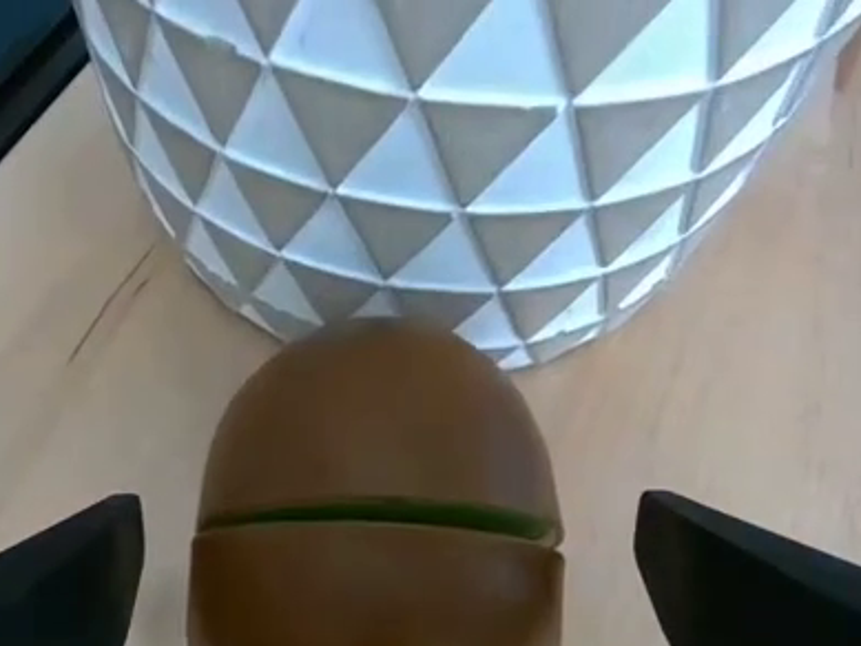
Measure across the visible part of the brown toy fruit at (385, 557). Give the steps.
Actual size ≈ 4.7 cm
Endpoints: (191, 557), (563, 557)
Size in pixels = 563 − 191 = 372 px
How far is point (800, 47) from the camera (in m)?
0.086
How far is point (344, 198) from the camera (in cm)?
9.7
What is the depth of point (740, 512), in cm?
13.7
